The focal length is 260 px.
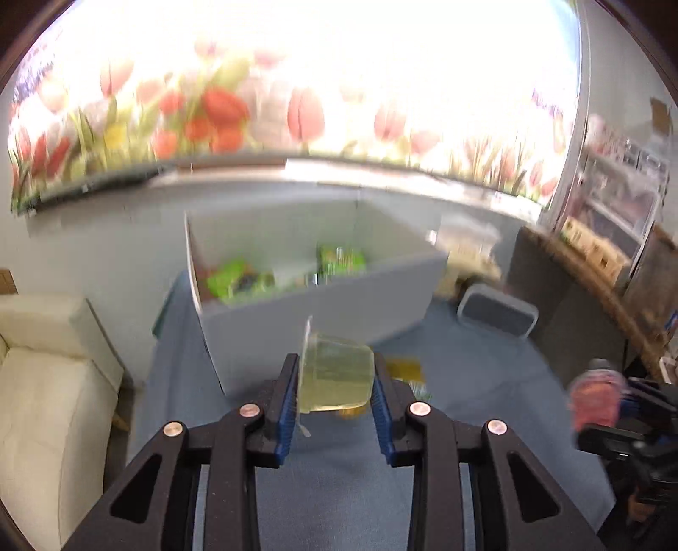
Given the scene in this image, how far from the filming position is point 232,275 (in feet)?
1.11

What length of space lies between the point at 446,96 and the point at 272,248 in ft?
1.40

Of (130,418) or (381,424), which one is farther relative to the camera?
(130,418)

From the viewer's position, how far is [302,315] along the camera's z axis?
22.5 cm

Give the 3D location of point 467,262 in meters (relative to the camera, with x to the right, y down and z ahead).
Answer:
(0.216, -0.050, 0.386)

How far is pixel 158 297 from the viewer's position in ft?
1.71

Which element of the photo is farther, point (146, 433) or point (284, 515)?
point (146, 433)

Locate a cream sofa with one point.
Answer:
(46, 381)

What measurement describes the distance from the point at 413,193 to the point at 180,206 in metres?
0.47

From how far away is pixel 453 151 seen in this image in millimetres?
423

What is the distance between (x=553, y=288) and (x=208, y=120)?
1338 millimetres

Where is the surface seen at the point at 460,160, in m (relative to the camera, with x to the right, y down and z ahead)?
(0.256, -0.269, 0.437)

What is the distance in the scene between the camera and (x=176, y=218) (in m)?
0.43

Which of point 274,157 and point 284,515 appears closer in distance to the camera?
point 284,515

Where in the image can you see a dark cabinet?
(563,321)

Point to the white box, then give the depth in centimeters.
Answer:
(313, 305), 22.5 centimeters

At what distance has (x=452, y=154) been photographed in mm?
425

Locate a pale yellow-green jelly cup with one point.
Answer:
(334,373)

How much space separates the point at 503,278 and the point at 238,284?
797 millimetres

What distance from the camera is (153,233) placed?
43.0 centimetres

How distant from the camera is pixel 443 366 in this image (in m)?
0.31
